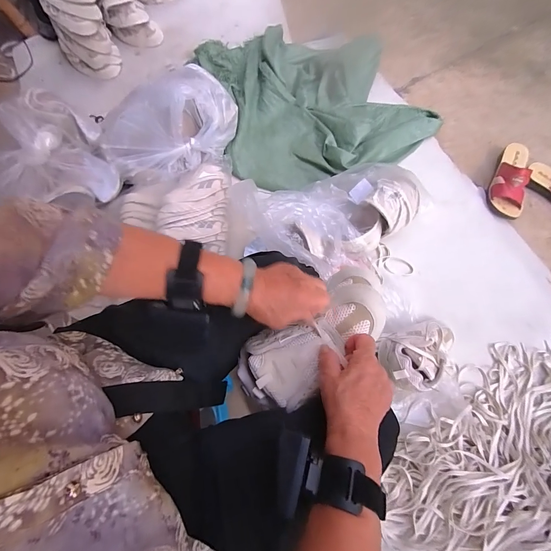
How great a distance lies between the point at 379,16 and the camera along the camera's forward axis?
1.074 m

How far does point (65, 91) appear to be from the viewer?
3.752 feet

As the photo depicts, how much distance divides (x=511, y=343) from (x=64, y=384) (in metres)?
0.904

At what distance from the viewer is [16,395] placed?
18.7 cm

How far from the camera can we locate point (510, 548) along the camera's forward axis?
1.942ft

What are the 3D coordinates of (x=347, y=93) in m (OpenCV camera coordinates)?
(0.221, -0.559, 0.925)

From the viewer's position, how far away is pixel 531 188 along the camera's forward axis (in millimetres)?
853

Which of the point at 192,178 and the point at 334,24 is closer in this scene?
the point at 192,178

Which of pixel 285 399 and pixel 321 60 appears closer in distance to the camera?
pixel 285 399

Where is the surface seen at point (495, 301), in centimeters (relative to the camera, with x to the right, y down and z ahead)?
(57.2, 6.8, 78.4)

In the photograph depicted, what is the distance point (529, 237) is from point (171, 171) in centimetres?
99.5

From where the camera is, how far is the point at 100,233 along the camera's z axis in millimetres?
266

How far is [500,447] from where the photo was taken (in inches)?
25.99

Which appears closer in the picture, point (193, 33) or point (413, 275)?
point (413, 275)

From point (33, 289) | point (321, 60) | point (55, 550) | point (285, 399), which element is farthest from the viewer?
point (321, 60)

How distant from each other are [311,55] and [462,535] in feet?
4.380

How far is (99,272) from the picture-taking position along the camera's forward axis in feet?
0.882

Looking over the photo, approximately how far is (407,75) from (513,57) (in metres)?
0.364

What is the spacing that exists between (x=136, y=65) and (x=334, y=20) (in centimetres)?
73.9

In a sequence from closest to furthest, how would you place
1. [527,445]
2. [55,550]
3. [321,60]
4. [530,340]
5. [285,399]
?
[55,550] < [285,399] < [527,445] < [530,340] < [321,60]

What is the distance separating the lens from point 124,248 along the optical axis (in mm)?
279

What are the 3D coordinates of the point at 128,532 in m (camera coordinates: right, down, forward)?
(-0.095, 0.166, 0.194)

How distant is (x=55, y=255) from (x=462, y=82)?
4.066 ft
